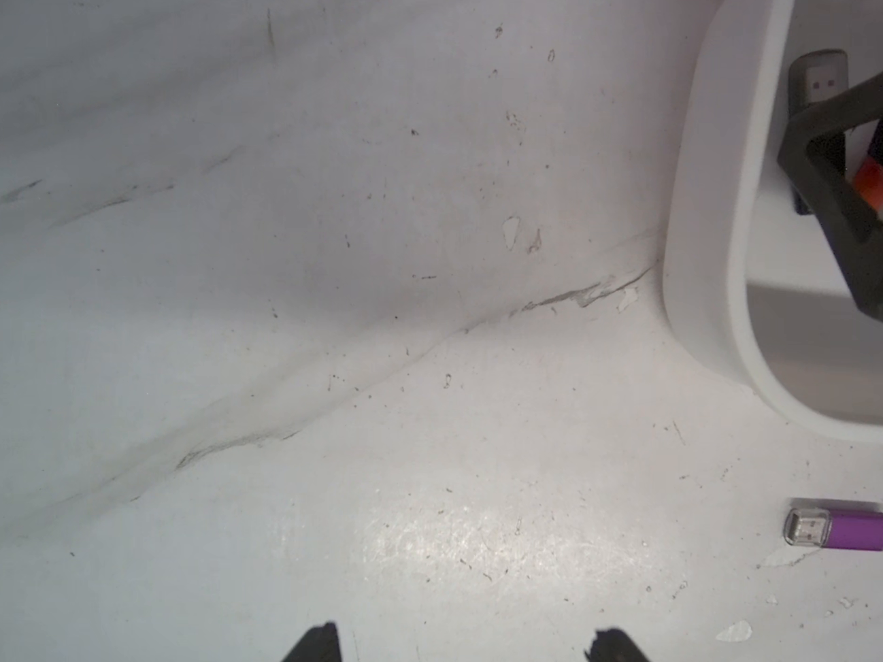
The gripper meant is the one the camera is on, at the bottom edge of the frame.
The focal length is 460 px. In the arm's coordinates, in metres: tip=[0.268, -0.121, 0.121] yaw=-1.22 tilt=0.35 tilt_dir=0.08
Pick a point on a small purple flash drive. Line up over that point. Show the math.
Small purple flash drive: at (839, 529)
Where the gripper would land: (449, 484)
Gap right in the image ≈ 0.180 m
Gap up in the image ≈ -0.025 m
Image right, in the arm's axes = (cos(yaw), sin(yaw)) = (cos(-1.22), sin(-1.22)) = (0.344, -0.939)
Image up, in the arm's axes = (-sin(yaw), cos(yaw)) = (0.939, 0.344)
Move = gap right · image right + gap up · image up = 0.180 · (0.344, -0.939) + (-0.025) · (0.939, 0.344) = (0.038, -0.178) m
Goal = tip + move = (0.268, -0.121) + (0.038, -0.178) = (0.306, -0.299) m
Distance to move = √(0.038² + (-0.178)²) = 0.182 m
Already lined up (within 0.02 m)? 0.182 ≥ 0.02, so no
